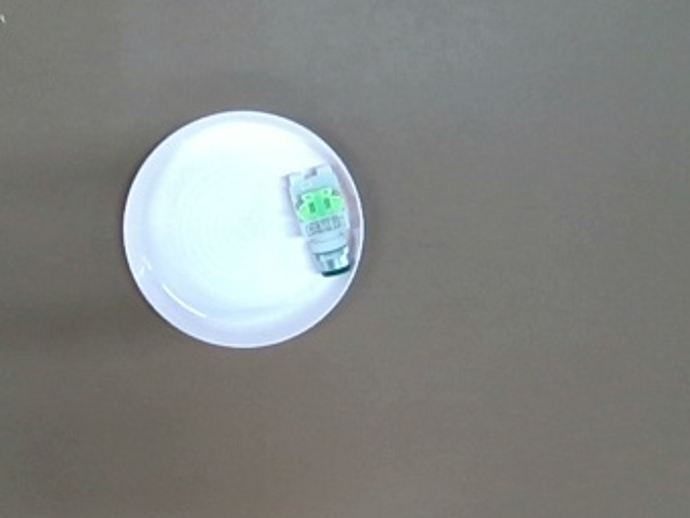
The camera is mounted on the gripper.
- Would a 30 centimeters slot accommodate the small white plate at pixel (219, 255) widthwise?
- yes
